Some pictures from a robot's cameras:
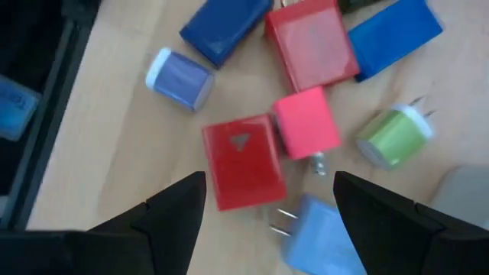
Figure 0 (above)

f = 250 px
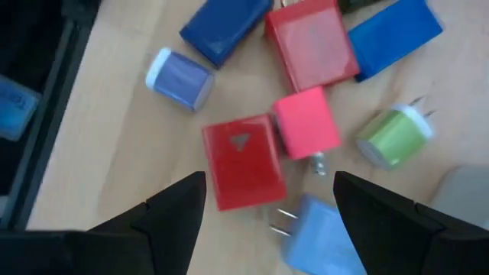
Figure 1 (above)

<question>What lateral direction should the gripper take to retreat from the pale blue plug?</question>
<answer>left</answer>
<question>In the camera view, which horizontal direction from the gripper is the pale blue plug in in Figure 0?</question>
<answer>right</answer>
